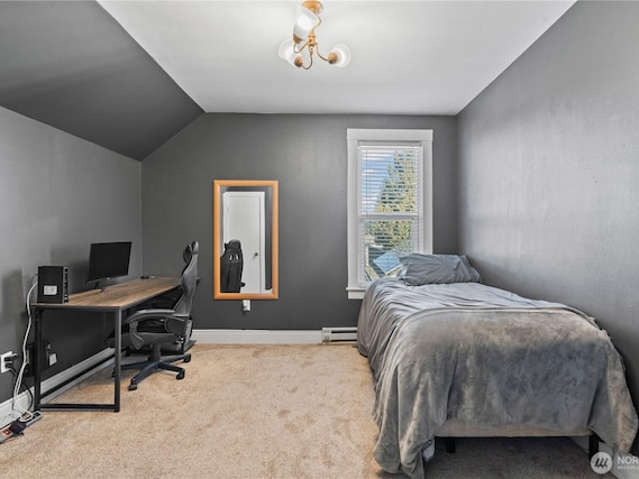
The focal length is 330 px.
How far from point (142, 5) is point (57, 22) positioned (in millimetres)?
472

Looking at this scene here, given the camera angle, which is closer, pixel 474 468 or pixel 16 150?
pixel 474 468

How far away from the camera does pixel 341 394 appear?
257 centimetres

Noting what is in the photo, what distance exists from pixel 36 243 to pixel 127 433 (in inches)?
59.8

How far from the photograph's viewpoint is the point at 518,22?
7.07 feet

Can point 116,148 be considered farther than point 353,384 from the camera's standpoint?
Yes

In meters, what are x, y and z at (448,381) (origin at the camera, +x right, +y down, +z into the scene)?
(0.63, 0.69, 1.59)

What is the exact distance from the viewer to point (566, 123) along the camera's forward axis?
6.71ft

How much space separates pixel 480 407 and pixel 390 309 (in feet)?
2.84

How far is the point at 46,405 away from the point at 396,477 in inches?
95.1

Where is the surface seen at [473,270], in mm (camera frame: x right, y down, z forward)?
(1550, 316, 3287)

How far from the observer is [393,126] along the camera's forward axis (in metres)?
3.85

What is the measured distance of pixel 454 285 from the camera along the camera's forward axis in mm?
3045

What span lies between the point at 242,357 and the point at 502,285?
2.55 metres

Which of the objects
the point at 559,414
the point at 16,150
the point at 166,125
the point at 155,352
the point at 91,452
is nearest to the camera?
the point at 559,414

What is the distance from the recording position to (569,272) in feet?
6.60

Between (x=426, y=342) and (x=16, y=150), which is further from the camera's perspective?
(x=16, y=150)

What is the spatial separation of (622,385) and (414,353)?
3.27 ft

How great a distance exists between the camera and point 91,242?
124 inches

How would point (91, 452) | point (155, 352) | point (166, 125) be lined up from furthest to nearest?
point (166, 125) → point (155, 352) → point (91, 452)

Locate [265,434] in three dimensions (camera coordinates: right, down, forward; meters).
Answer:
(-0.33, 1.20, 2.07)

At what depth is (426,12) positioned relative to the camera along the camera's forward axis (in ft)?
6.78

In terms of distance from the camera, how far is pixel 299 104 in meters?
3.59
